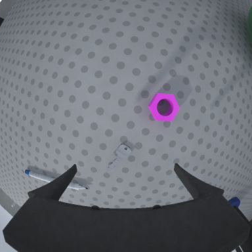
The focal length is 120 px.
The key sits 42 mm from the gripper's fingertips.
